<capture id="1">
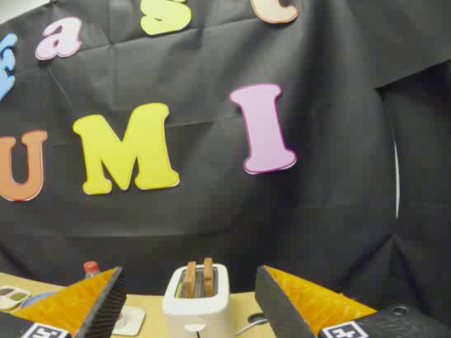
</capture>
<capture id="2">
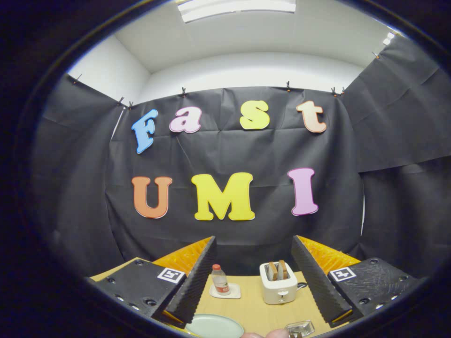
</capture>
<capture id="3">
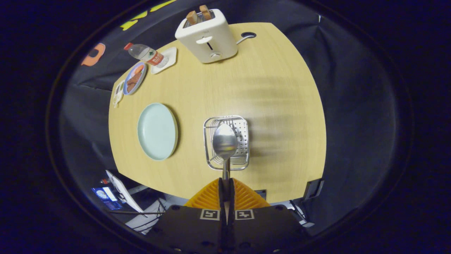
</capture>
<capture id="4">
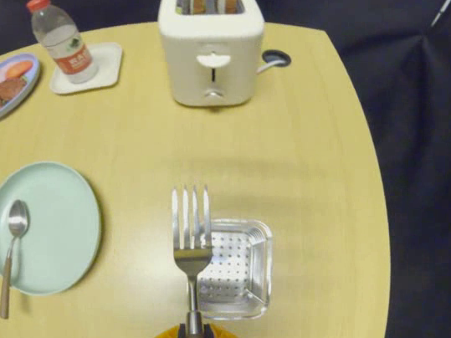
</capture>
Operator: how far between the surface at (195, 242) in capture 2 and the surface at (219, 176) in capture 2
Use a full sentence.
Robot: The estimated distance from the surface at (219, 176) in capture 2 to the surface at (195, 242) in capture 2 is 47.5 cm.
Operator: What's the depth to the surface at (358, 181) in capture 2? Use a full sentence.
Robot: The surface at (358, 181) in capture 2 sits 66.0 cm from the camera.
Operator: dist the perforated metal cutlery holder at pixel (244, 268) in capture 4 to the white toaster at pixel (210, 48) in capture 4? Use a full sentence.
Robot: The vector from the perforated metal cutlery holder at pixel (244, 268) in capture 4 to the white toaster at pixel (210, 48) in capture 4 has a length of 30.7 cm.
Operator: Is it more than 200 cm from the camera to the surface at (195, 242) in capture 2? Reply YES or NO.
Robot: NO
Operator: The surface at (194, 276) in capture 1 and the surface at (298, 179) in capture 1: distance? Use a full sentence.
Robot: The straight-line distance between the surface at (194, 276) in capture 1 and the surface at (298, 179) in capture 1 is 47.3 cm.
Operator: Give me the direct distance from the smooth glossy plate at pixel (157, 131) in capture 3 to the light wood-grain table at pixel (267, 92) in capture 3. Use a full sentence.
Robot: The Euclidean distance from the smooth glossy plate at pixel (157, 131) in capture 3 to the light wood-grain table at pixel (267, 92) in capture 3 measures 37.5 cm.
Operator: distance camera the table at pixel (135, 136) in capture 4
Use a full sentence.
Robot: The table at pixel (135, 136) in capture 4 is at a depth of 38.8 cm.
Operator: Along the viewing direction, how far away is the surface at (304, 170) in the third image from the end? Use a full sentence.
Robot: Seen from the camera, the surface at (304, 170) in the third image from the end lies at a depth of 77.2 cm.
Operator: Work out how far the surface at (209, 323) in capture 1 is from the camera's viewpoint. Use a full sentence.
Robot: Measured from the camera, the surface at (209, 323) in capture 1 is 38.7 cm away.
